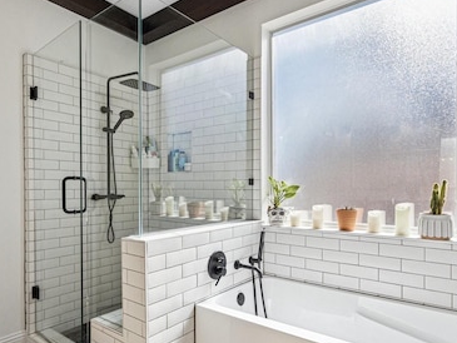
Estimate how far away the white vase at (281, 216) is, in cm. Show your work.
Edges: (267, 215), (290, 215)
Real size: about 16.7 cm
Size in pixels = 290 - 267 = 23 px
Focal length: about 320 px
Depth = focal length * real size / size in pixels = 320 * 16.7 / 23 = 232.3 cm
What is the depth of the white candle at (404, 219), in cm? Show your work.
Edges: (405, 202), (405, 236)
Real size: about 20.2 cm
Size in pixels = 236 - 202 = 34 px
Depth = focal length * real size / size in pixels = 320 * 20.2 / 34 = 190.1 cm
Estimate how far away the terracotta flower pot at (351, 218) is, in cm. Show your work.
Edges: (336, 215), (362, 215)
Real size: about 16.8 cm
Size in pixels = 362 - 336 = 26 px
Depth = focal length * real size / size in pixels = 320 * 16.8 / 26 = 206.8 cm
